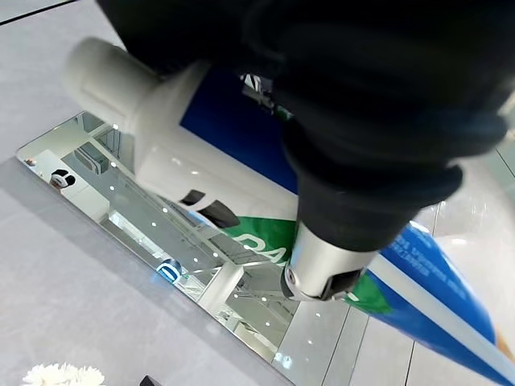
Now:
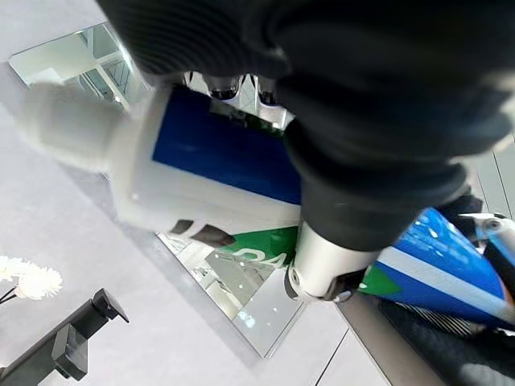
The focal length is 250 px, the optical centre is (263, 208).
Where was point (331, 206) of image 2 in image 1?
on the gripper
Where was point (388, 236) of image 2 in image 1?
on the gripper
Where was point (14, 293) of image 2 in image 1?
out of view
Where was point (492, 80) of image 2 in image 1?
on the gripper
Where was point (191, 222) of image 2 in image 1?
moved
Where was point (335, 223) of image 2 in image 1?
on the gripper
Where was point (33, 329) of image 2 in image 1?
out of view
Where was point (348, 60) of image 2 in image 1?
on the gripper
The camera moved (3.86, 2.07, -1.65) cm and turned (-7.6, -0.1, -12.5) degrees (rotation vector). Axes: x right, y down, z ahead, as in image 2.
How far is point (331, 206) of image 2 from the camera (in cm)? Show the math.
In image 1: it moves with the camera, so can't triangulate
Estimated depth ≈ 6.3 cm
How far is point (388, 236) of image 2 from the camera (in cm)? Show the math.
In image 1: it moves with the camera, so can't triangulate
Estimated depth ≈ 6.7 cm
